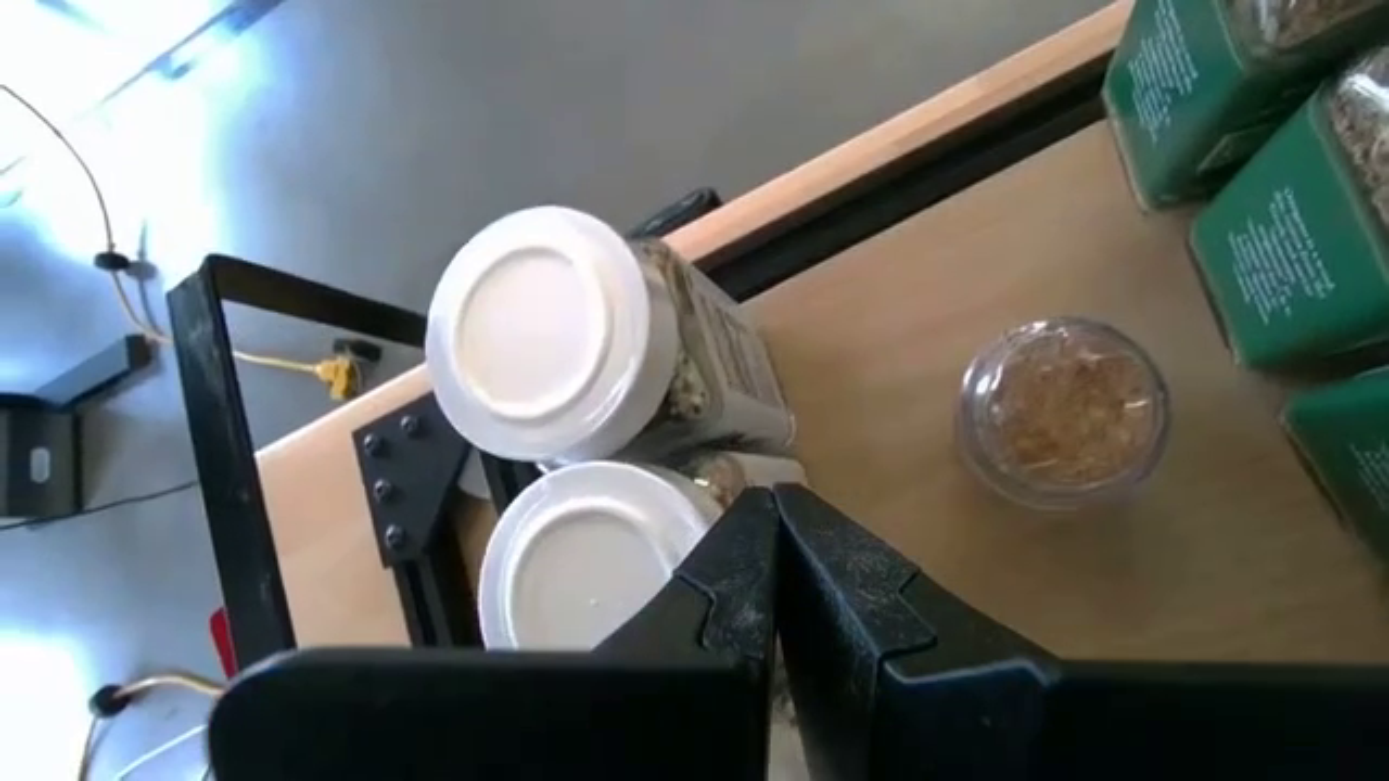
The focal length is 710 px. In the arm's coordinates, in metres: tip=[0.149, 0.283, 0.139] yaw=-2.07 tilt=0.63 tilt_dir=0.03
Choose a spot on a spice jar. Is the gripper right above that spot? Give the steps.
Spice jar: at (1064, 393)
Going straight down, the gripper lands at: (857, 523)
Offset right in the image ≈ 0.050 m
Offset up in the image ≈ 0.024 m
Image right, in the arm's axes = (cos(yaw), sin(yaw)) = (cos(-2.07), sin(-2.07)) = (-0.479, -0.878)
Image up, in the arm's axes = (-sin(yaw), cos(yaw)) = (0.878, -0.479)
Move = offset right × image right + offset up × image up = 0.050 × (-0.479, -0.878) + 0.024 × (0.878, -0.479) = (-0.003, -0.055) m
New position = tip + move = (0.149, 0.283) + (-0.003, -0.055) = (0.146, 0.228) m
Distance to move = √((-0.003)² + (-0.055)²) = 0.055 m
Lined up (within 0.02 m)? 0.055 ≥ 0.02, so no
